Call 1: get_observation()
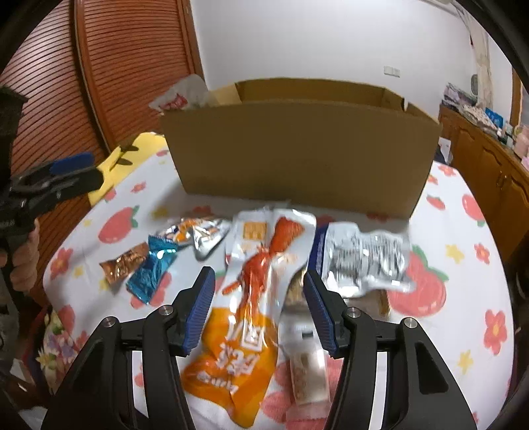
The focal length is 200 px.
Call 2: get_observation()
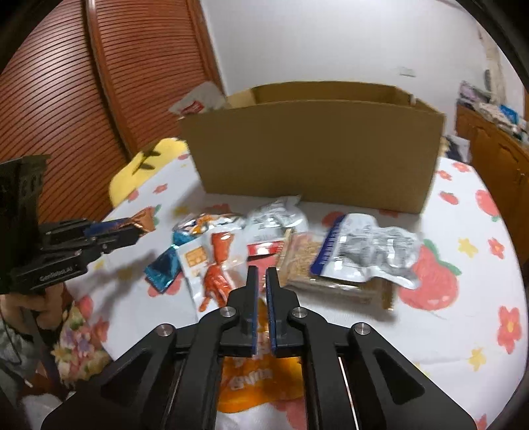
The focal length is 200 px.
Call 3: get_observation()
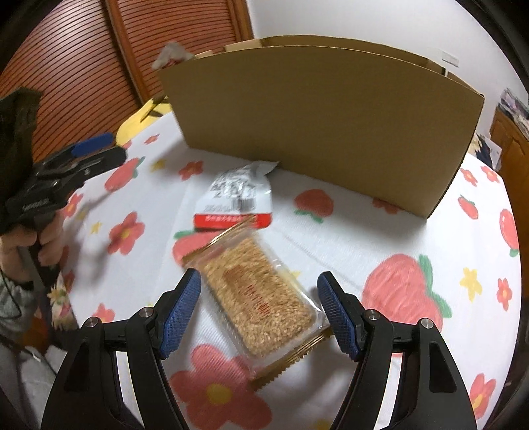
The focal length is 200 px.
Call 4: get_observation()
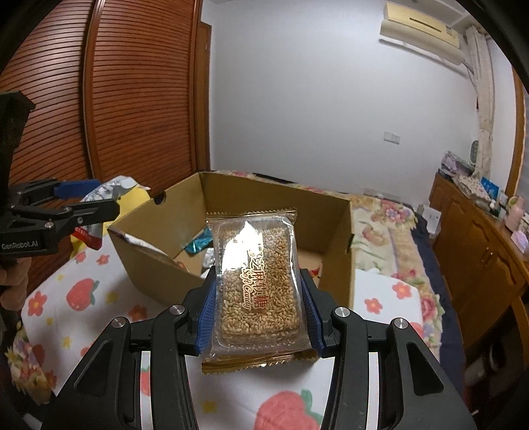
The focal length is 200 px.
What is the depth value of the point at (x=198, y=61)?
37.4 inches.
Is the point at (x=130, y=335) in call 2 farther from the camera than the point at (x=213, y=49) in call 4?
No.
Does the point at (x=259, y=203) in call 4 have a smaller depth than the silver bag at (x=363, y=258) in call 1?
No.
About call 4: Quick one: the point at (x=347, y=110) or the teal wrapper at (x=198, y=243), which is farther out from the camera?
The point at (x=347, y=110).
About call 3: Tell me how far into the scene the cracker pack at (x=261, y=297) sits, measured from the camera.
4.5 inches.
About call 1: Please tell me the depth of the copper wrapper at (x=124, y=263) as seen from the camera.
7.0 inches.
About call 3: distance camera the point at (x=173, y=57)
5.5 inches.
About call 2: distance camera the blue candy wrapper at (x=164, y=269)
7.5 inches.
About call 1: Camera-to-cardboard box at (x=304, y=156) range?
7.3 inches.
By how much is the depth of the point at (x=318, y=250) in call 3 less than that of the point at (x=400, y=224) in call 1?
2.0 inches.
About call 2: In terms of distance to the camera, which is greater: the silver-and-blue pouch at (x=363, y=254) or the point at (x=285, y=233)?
The point at (x=285, y=233).
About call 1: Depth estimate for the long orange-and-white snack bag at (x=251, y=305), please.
5.2 inches.
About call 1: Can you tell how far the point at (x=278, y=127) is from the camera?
6.8 inches.
